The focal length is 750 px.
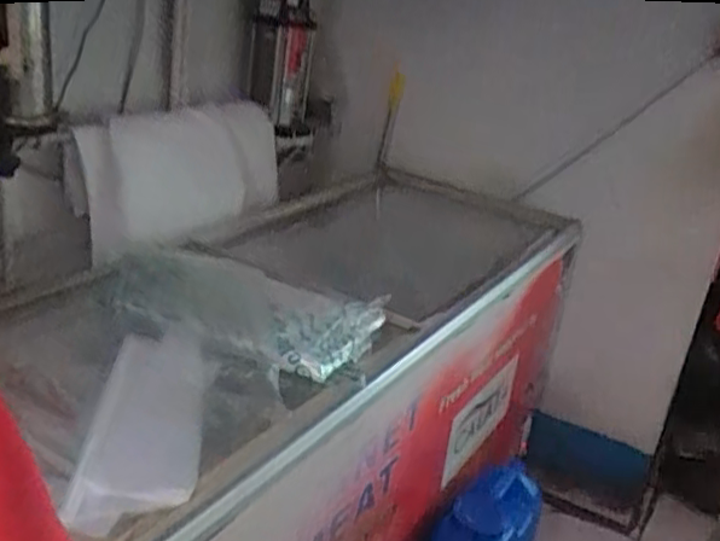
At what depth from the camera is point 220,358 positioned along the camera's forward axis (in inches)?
47.52

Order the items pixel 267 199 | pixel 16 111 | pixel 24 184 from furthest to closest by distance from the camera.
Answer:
pixel 267 199
pixel 24 184
pixel 16 111

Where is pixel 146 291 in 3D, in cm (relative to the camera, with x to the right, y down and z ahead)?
(-38.1, 3.8, 133.6)

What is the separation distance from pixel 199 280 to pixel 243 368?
27.0 centimetres

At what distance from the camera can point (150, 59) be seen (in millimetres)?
1804

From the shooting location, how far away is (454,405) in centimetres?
166.6

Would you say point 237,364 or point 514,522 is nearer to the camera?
point 237,364

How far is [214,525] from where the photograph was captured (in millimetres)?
951

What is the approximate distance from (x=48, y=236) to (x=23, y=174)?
0.132 metres

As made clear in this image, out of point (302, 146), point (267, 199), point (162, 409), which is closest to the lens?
point (162, 409)

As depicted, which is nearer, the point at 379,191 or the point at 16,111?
the point at 16,111

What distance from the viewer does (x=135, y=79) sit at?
1.798m

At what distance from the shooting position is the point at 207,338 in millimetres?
1279

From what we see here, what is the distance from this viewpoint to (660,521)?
2301mm

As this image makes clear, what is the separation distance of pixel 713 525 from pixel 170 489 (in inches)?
74.61

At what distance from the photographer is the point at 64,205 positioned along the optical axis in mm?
1664

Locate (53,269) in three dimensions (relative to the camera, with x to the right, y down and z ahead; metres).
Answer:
(-0.602, -0.001, 1.467)

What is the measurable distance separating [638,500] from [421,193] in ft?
3.931

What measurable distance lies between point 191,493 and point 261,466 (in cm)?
11.9

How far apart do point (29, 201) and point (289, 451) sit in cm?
84.2

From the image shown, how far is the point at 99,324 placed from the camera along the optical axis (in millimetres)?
1335

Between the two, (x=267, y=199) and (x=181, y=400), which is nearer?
(x=181, y=400)

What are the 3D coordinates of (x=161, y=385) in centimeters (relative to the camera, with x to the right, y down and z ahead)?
(-31.7, 18.4, 118.9)
